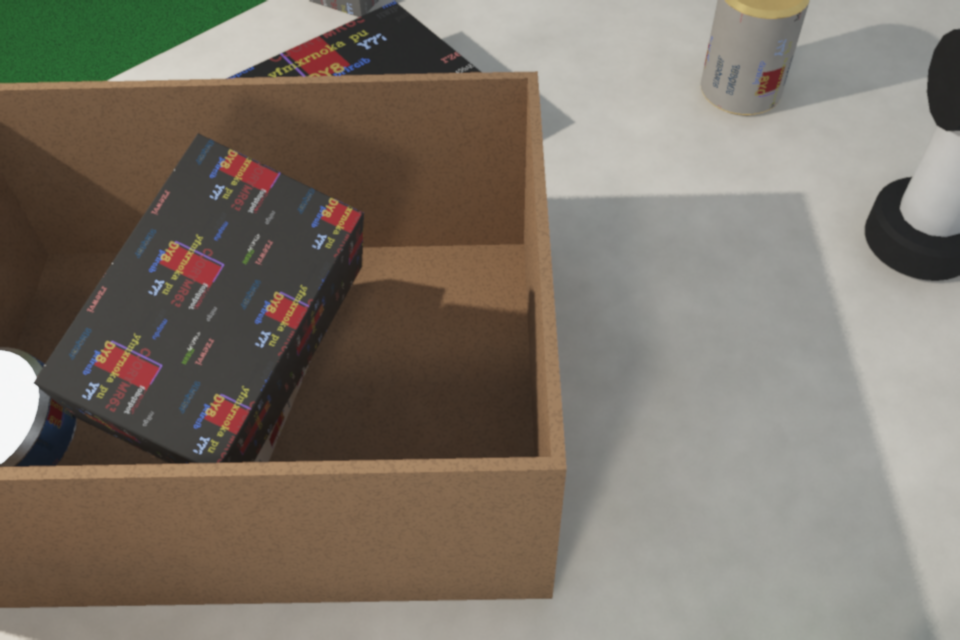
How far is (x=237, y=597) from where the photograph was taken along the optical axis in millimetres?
590

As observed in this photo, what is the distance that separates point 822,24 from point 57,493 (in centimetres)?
81.1

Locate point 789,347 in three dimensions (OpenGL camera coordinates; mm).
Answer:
(230, -20, -708)

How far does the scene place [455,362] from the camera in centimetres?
70.2

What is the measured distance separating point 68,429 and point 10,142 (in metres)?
0.249

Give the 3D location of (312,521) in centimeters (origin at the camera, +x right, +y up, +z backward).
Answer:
(-8.9, -10.7, -50.4)

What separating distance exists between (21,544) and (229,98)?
0.312 m

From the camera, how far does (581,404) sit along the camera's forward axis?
682 mm

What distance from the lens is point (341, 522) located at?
50.6 cm

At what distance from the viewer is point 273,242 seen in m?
0.520

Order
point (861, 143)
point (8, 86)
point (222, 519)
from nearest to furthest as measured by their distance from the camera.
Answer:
point (222, 519) < point (8, 86) < point (861, 143)

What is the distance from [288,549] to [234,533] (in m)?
0.034

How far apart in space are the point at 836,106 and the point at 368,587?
23.74 inches

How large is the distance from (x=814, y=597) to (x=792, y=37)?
462mm

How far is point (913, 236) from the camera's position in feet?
2.377

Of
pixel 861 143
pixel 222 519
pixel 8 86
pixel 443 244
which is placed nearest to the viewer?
pixel 222 519

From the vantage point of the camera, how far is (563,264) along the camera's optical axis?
76.1cm

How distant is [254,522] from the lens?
1.656ft

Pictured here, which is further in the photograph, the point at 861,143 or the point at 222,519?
the point at 861,143

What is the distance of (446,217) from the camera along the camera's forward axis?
0.745m

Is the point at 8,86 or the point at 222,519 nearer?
the point at 222,519

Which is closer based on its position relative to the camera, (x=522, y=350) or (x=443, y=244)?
(x=522, y=350)

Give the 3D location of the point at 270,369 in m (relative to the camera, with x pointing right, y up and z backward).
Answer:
(-0.109, -0.026, -0.498)
